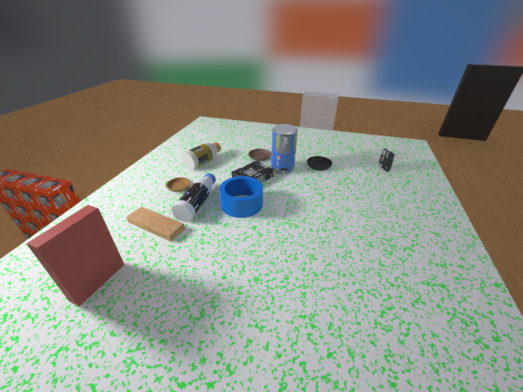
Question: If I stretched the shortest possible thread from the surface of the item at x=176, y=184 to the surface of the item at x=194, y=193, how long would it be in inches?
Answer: 1 inch

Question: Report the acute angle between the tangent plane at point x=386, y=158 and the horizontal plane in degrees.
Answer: 89 degrees

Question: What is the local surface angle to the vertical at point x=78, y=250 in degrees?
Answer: 0 degrees

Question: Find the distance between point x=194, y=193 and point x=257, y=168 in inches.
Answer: 8 inches

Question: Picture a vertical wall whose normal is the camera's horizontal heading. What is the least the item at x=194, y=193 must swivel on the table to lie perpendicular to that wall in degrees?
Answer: 15 degrees

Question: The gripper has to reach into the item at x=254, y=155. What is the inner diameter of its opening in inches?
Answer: 3 inches

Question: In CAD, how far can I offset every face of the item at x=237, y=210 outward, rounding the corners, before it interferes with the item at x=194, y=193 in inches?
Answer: 1 inch

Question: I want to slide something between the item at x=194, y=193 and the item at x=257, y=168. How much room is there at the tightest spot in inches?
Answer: 2 inches

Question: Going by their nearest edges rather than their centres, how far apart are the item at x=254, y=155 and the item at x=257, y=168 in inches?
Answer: 1 inch

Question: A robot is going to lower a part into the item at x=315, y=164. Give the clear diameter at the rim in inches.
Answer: 3 inches

